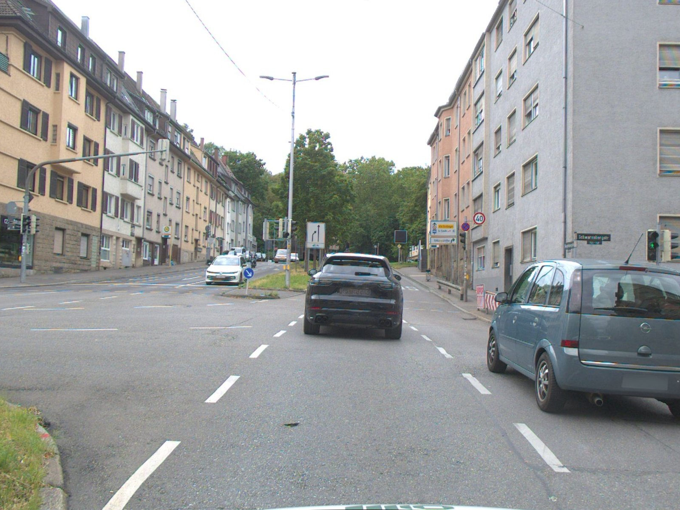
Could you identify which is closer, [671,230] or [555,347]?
[555,347]

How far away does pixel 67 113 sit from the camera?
4153 centimetres

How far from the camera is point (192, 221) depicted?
75968 millimetres

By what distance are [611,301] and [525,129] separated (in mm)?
23169

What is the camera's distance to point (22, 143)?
1468 inches

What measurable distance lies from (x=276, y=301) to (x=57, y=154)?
21659 millimetres

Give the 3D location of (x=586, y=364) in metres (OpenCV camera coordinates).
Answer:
(2.33, 0.99, 6.41)

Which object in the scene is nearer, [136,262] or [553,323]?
[553,323]

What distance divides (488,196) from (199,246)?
164 ft

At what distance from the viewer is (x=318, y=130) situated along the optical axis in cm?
4930

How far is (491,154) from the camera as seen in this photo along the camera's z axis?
117ft

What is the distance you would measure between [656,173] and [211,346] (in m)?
16.9

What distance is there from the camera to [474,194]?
39583 mm

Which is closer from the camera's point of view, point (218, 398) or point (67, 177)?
point (218, 398)

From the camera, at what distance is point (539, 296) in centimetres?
802

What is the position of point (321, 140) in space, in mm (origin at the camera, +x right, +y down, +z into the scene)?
(-1266, -7751, 48878)

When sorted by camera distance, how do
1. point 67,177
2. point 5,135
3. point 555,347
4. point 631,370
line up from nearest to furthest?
point 631,370
point 555,347
point 5,135
point 67,177

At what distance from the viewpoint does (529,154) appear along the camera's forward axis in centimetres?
2790

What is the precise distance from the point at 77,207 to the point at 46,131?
619cm

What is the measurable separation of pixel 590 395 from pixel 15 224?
3206 centimetres

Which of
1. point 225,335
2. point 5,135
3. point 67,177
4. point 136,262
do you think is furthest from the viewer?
point 136,262

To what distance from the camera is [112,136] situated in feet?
166

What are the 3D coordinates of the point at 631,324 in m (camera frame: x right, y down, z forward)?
(2.75, 0.63, 6.38)
